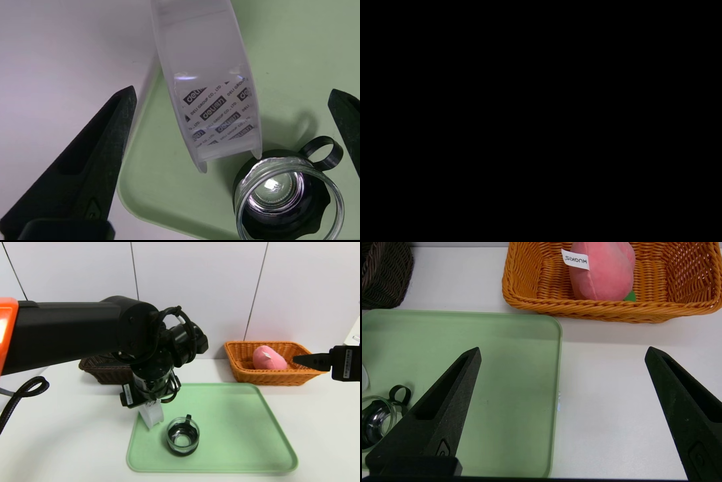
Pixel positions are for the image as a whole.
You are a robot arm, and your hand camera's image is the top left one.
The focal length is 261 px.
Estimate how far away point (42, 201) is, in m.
0.07
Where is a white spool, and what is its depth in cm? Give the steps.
Pixel: (203, 76)
Edge pixels: (167, 87), (249, 65)
Apparent size = sqrt((249 - 167)^2 + (87 - 65)^2) = 85 px
True size ≈ 3.6 cm
Distance = focal length * true size / apparent size = 261 * 3.6 / 85 = 11.1 cm
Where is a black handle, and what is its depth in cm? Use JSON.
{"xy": [336, 157], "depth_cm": 18.6}
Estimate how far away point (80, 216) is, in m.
0.07
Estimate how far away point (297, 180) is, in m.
0.22
